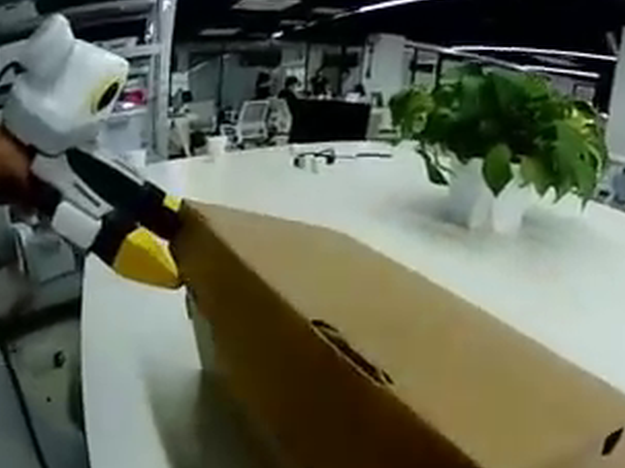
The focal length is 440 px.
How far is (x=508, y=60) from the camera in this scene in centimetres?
565.9

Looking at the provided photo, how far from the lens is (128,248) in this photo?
0.258 meters

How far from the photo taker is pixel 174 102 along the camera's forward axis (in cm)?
599.1

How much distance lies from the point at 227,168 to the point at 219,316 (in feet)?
3.814

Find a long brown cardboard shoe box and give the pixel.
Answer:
[405, 388]

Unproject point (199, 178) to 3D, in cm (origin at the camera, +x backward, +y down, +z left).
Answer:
(-120.1, -16.4, 32.5)

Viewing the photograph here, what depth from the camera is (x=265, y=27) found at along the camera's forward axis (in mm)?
6462

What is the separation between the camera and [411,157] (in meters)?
1.487

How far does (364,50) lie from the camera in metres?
6.427

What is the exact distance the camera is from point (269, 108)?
18.497 ft

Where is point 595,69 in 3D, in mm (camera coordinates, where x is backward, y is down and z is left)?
(-4958, -2604, -3702)

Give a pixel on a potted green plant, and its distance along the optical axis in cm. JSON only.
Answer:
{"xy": [500, 143], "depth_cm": 61.0}

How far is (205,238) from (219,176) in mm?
990

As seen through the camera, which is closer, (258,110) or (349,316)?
(349,316)

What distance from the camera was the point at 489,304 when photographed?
0.450 meters

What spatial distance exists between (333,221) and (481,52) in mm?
6194

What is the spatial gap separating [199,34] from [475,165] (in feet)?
22.287

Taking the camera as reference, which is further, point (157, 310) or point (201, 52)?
point (201, 52)
